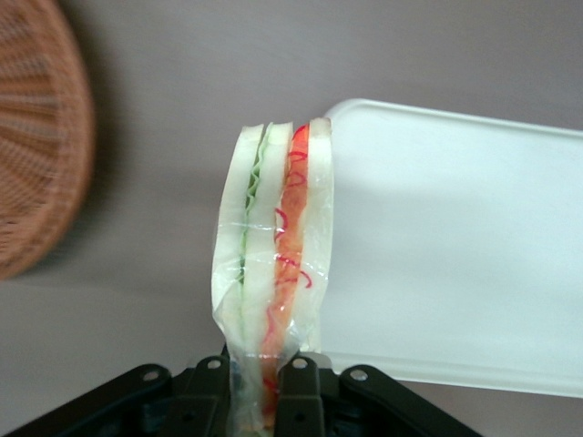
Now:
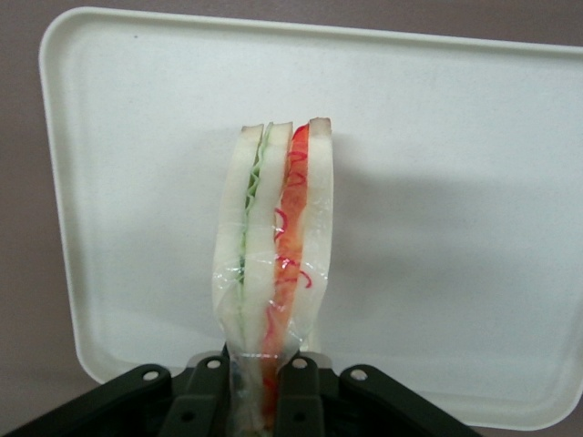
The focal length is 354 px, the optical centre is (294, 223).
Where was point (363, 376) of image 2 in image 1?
on the gripper
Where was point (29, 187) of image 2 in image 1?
hidden
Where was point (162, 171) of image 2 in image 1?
[380, 210]
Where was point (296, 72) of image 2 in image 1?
[488, 148]
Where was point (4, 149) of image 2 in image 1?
hidden
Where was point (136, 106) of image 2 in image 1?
[371, 164]
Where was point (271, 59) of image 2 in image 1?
[474, 139]
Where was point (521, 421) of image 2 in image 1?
out of view
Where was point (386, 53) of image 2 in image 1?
[550, 139]
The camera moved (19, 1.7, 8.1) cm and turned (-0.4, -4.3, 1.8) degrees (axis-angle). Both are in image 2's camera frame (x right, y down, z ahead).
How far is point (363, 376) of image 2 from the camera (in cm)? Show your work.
In image 1: it moves with the camera, so can't triangulate
Estimated depth ≈ 10.8 cm
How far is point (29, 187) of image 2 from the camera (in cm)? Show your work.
In image 1: hidden, so can't triangulate
Estimated depth ≈ 24.3 cm
